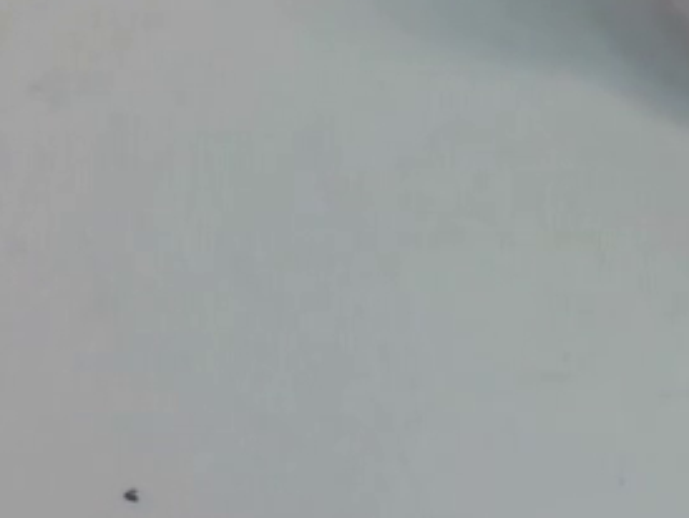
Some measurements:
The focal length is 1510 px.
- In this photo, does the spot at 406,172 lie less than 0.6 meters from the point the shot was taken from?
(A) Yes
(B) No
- (A)
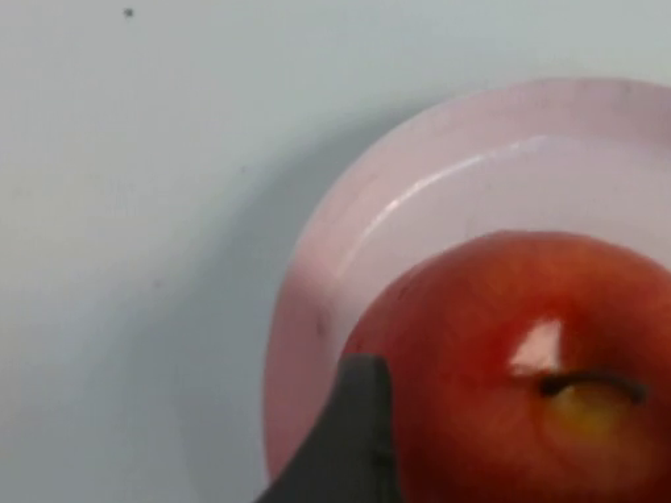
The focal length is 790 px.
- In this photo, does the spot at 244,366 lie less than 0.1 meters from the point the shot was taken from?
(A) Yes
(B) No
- (B)
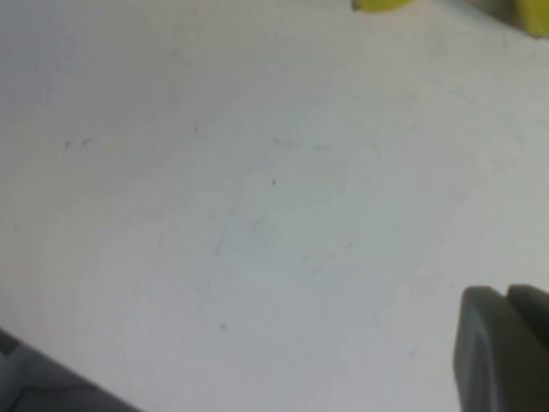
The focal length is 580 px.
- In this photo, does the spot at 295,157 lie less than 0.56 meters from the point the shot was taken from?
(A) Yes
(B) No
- (A)
